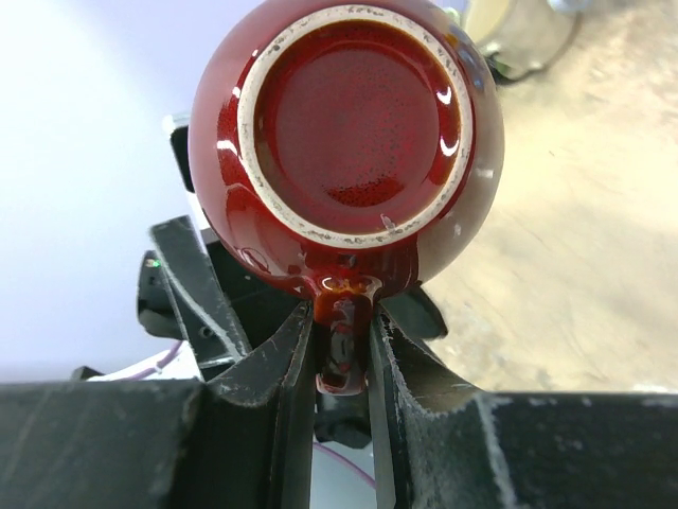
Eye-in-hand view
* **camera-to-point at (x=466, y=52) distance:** 10.0cm.
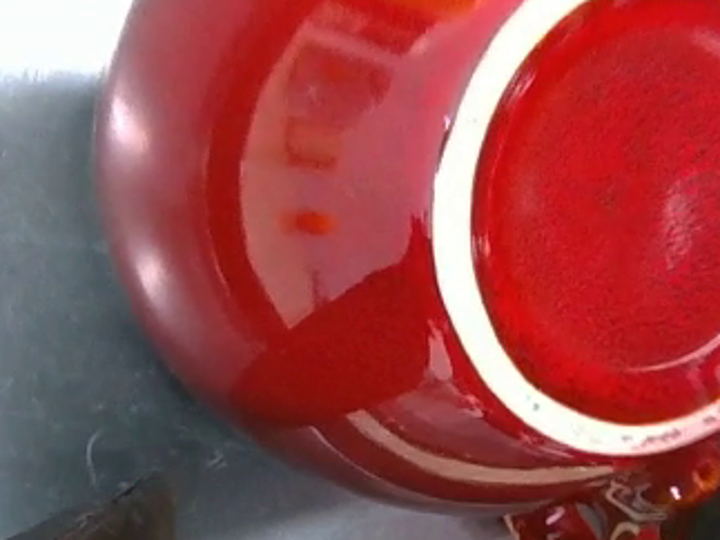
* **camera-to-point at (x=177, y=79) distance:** 11.6cm.
